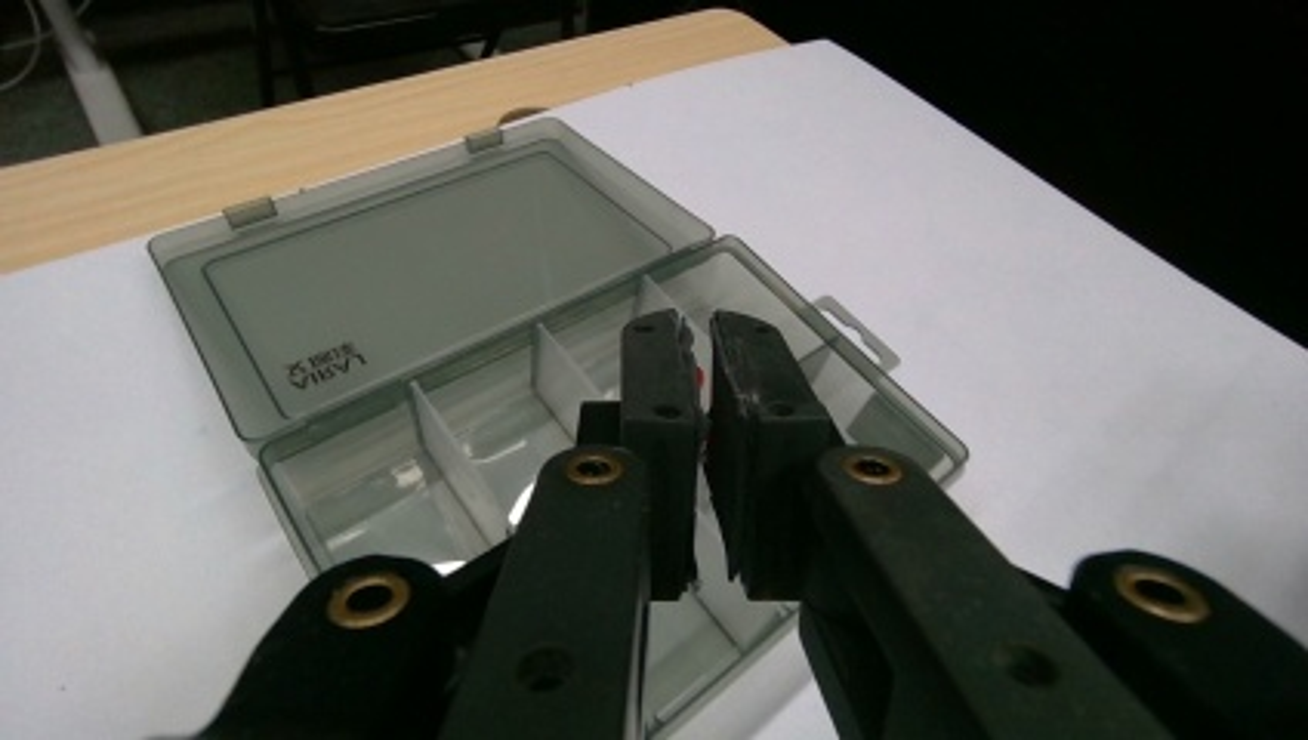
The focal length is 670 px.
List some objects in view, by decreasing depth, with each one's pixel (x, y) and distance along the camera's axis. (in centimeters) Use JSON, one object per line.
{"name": "white paper sheet", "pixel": [1102, 399], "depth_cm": 32.2}
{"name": "clear gray plastic box", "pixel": [399, 353], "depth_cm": 25.6}

